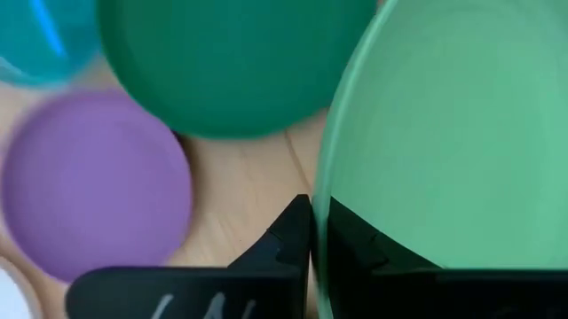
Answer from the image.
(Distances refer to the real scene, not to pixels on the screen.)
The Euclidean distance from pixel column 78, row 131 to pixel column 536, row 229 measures 382 mm.
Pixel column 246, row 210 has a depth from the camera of 287 mm.
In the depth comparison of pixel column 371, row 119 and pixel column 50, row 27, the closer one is pixel column 371, row 119.
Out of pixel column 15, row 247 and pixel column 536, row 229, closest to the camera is pixel column 536, row 229.
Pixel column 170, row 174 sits 292 mm from the camera.
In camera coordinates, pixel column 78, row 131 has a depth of 296 mm.
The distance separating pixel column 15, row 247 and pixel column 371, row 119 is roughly 391 mm.
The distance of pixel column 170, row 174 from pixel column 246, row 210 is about 86 mm.
